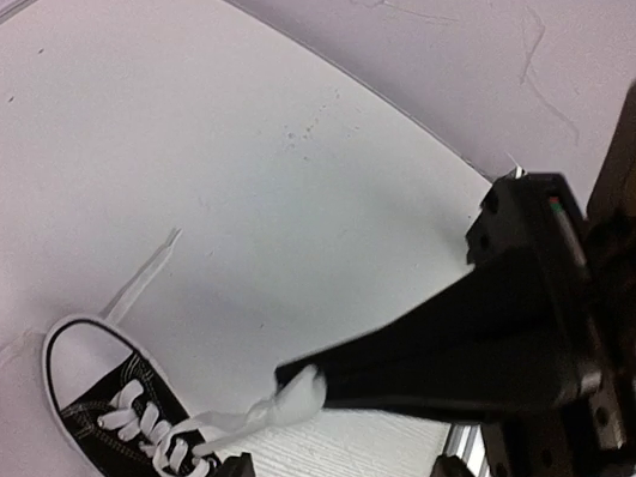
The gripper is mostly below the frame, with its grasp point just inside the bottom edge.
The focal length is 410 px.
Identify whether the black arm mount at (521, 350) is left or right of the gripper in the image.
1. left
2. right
2
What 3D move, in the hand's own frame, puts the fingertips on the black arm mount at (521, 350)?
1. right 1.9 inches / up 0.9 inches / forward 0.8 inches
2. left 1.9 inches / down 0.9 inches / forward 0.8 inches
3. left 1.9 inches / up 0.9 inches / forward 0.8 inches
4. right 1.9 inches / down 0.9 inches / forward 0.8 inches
1
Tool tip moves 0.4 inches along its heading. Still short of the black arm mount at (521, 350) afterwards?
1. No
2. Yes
2
